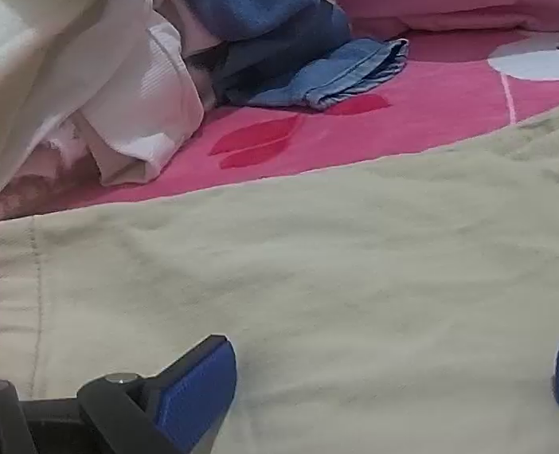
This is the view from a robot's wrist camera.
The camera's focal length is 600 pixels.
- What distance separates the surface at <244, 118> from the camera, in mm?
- About 402 mm.
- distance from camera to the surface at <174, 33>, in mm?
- About 344 mm.
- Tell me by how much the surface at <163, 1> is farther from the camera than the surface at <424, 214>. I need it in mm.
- About 143 mm.
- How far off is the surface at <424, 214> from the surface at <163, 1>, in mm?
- About 230 mm.
